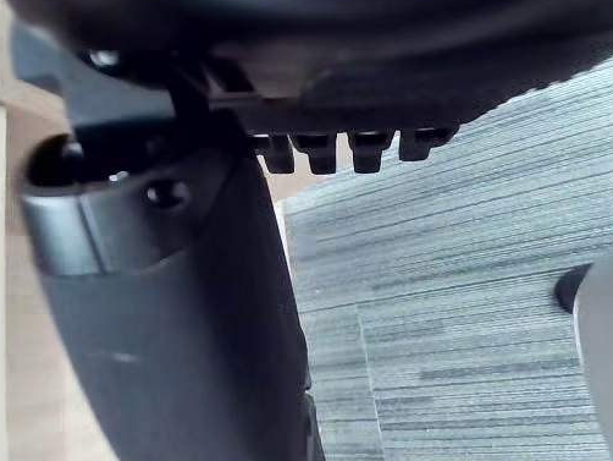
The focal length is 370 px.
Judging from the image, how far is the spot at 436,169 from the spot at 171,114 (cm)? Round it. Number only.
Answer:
56
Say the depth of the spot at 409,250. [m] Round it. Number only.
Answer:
0.57
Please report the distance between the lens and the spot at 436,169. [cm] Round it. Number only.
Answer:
56
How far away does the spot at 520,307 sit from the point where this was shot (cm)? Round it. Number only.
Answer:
50
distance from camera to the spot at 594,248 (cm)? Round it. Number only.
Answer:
47
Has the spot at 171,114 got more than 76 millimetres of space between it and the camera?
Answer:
No.
